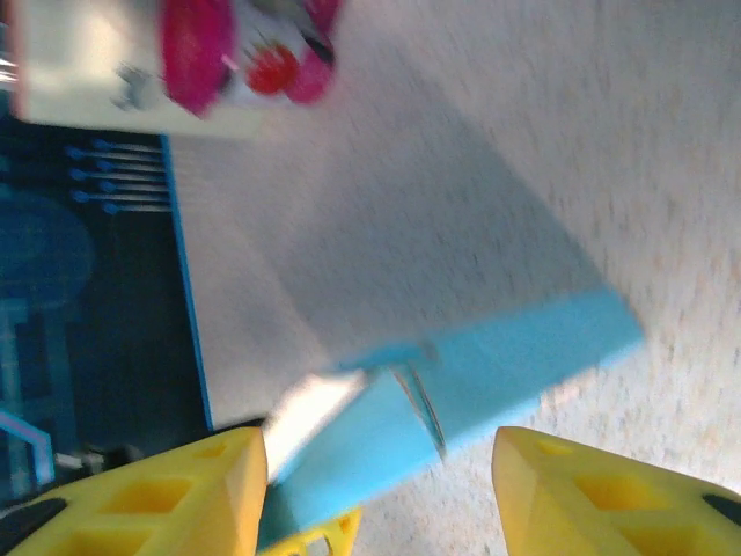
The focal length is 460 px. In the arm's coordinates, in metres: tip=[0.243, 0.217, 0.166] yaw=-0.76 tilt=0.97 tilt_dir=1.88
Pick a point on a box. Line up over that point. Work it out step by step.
Box: pixel (486, 377)
Where the gripper would land: (672, 350)
Error right in the picture ≈ -0.015 m
Error up in the picture ≈ 0.004 m
Picture right, in the arm's axes = (cos(yaw), sin(yaw)) = (cos(-0.76), sin(-0.76)) = (0.725, -0.689)
Picture up, in the arm's axes = (-sin(yaw), cos(yaw)) = (0.689, 0.725)
Move = error right × picture right + error up × picture up = -0.015 × (0.725, -0.689) + 0.004 × (0.689, 0.725) = (-0.008, 0.013) m
Target = tip + move = (0.243, 0.217) + (-0.008, 0.013) = (0.235, 0.230) m
Distance to move = √((-0.008)² + 0.013²) = 0.015 m
Lined up before moving (within 0.02 m)? 0.015 < 0.02, so yes
